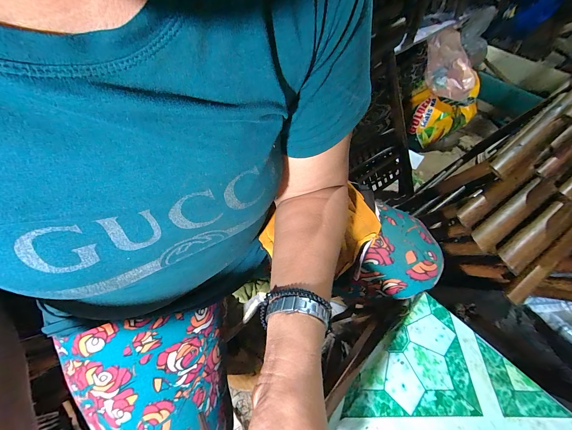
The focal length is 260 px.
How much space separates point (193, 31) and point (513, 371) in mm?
451

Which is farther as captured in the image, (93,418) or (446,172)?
(446,172)

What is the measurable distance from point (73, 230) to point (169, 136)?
9.0 centimetres

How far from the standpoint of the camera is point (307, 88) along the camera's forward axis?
0.205m

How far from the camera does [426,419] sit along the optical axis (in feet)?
0.911

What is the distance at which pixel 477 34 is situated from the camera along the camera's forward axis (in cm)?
118.6

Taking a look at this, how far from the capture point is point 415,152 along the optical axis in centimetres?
117.1

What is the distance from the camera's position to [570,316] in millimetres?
467

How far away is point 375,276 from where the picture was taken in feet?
1.131

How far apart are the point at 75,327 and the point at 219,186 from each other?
29.8 cm

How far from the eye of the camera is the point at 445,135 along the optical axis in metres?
1.187

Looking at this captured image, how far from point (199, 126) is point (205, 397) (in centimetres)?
37.2

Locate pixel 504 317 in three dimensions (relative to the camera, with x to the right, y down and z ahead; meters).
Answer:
(0.408, 0.190, 0.484)

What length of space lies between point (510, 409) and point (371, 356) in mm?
150

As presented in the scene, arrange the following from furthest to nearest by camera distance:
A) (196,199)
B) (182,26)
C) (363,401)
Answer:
(363,401) > (196,199) > (182,26)

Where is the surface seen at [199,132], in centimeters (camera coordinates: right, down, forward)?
(-5.6, -5.3, 16.7)

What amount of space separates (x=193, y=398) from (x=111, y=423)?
0.309 feet

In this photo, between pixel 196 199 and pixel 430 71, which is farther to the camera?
pixel 430 71

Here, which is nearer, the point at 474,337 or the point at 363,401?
the point at 363,401

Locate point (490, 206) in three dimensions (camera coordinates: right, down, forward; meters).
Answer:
(0.313, -0.013, 0.396)

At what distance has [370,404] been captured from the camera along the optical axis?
10.99 inches

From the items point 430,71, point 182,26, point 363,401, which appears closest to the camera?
point 182,26

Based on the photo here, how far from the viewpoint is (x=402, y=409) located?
0.279 m
